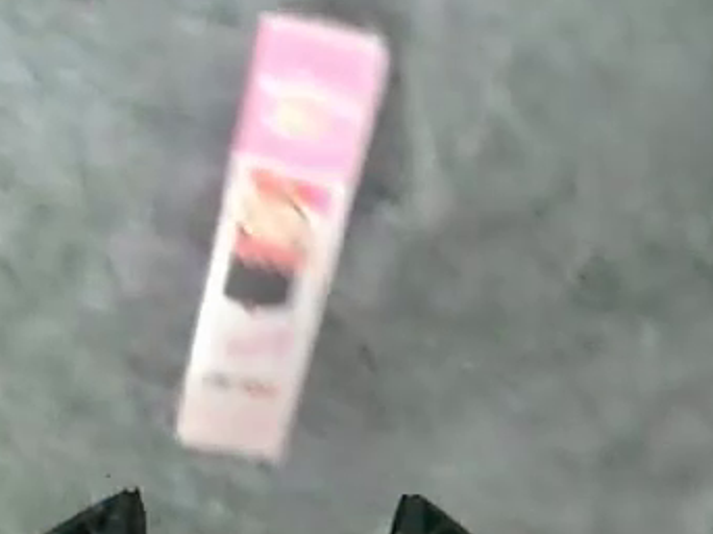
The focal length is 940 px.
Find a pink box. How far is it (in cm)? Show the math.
Position in the image: (320, 74)
Endpoints: (234, 453), (329, 23)
Span in pixels = sqrt((329 - 234)**2 + (453 - 23)**2) = 440 px
Actual span ~ 6.2 cm
Depth = focal length * actual span / span in pixels = 940 * 6.2 / 440 = 13.2 cm
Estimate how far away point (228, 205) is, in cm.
12.9
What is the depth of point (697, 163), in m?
0.143
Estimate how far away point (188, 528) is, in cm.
16.5
